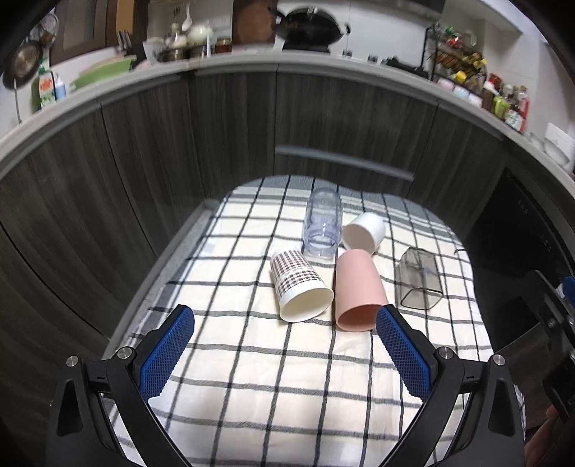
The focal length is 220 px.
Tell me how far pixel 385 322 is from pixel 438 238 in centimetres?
47.1

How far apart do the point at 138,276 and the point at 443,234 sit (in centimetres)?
101.5

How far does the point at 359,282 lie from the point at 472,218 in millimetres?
974

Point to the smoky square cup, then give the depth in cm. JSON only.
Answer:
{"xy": [419, 282], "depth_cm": 29.2}

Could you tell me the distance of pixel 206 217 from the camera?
112.9 centimetres

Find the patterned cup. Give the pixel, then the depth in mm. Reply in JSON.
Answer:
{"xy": [300, 287], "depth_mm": 262}

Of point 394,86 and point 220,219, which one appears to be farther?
point 394,86

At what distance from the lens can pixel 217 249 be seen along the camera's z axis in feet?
1.255

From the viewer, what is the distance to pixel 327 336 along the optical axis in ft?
0.934

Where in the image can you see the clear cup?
[322,225]

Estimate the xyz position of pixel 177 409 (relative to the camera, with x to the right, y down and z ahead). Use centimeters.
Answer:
(-12.9, 19.7, 18.6)

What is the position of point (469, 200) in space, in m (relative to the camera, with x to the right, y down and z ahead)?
(0.852, -0.203, 0.741)

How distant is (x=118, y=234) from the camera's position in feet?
1.899

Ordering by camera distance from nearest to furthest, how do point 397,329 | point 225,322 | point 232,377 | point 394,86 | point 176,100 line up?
point 397,329, point 232,377, point 225,322, point 394,86, point 176,100

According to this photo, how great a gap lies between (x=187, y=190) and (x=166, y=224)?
0.677 ft

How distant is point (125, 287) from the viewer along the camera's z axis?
64.4 cm

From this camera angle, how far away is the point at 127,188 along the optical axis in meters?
0.577

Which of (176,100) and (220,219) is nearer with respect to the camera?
(220,219)

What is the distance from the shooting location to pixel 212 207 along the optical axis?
116.1 cm

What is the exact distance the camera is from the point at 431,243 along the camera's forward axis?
42.6 cm
